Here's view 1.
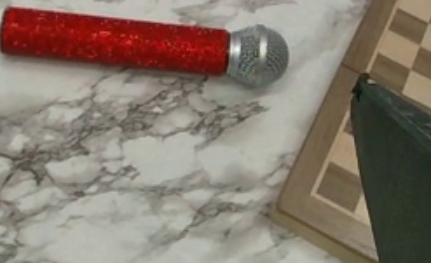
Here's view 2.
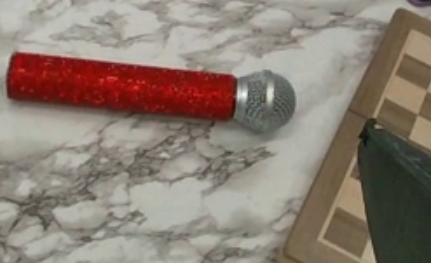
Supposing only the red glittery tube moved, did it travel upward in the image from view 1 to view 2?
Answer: no
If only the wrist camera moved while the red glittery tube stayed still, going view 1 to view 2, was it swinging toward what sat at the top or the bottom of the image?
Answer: the top
